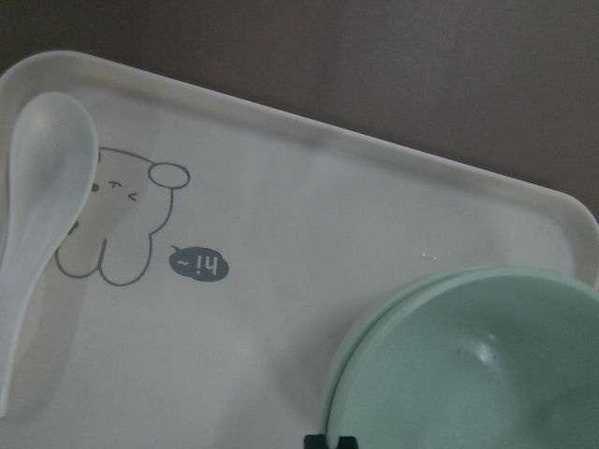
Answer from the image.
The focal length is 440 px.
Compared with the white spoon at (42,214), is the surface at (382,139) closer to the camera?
No
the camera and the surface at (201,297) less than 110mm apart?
No
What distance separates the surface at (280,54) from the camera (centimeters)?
Approx. 21.4cm
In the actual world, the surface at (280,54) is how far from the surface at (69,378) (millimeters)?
Approx. 184mm
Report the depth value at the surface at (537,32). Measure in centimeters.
Approx. 23.3cm
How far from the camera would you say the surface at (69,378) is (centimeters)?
Approx. 20.3cm
